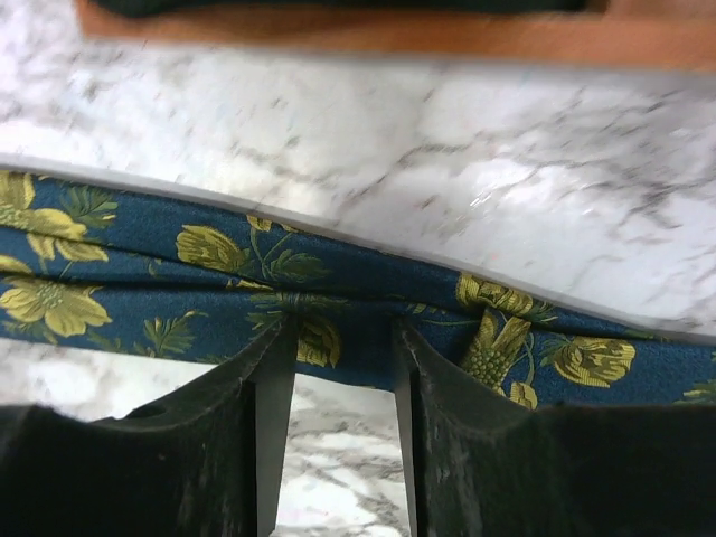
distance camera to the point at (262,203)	13.8 centimeters
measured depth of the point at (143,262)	14.7 centimeters
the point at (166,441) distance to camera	5.1 centimeters
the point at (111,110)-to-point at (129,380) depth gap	5.4 centimeters
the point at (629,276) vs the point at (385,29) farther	the point at (629,276)
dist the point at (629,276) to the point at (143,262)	15.7 centimeters
